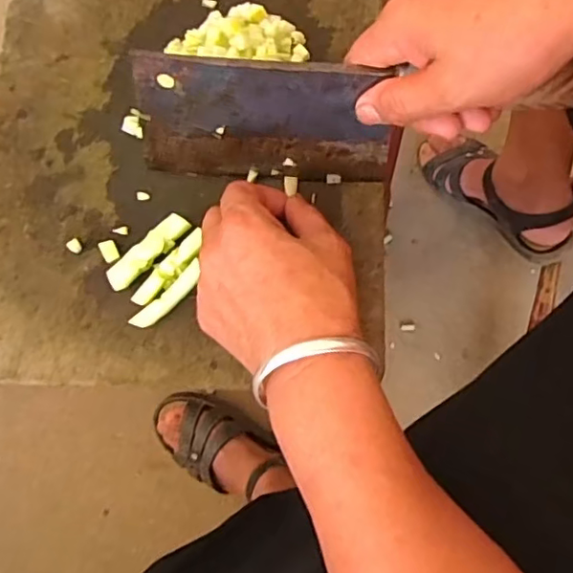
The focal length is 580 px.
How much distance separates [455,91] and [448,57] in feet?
0.05

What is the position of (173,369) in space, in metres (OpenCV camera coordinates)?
(-0.069, 0.051, 0.365)

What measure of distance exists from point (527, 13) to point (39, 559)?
78.9cm

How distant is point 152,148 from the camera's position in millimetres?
362

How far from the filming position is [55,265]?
387 mm

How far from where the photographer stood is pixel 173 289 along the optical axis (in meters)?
0.36

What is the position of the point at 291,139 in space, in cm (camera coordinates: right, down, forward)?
(0.3, -9.0, 34.9)

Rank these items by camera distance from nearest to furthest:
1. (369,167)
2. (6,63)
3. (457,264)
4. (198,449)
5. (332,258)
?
1. (332,258)
2. (369,167)
3. (6,63)
4. (198,449)
5. (457,264)

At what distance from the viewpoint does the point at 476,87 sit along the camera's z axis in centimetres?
26.2

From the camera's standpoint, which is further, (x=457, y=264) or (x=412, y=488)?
(x=457, y=264)

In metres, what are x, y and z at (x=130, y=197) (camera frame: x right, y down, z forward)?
(-0.104, -0.060, 0.389)

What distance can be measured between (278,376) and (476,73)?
0.17m

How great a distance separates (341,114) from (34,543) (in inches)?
27.00

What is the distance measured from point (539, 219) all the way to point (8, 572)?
2.507 ft

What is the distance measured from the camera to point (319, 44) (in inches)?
15.41

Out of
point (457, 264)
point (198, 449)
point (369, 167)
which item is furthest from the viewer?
point (457, 264)

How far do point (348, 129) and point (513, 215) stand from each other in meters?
0.40

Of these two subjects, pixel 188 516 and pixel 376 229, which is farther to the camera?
pixel 188 516

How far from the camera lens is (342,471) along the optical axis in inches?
9.90

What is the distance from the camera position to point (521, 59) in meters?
0.25

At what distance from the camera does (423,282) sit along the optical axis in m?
0.77

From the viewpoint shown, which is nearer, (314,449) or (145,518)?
(314,449)

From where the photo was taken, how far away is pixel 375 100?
29.9 cm
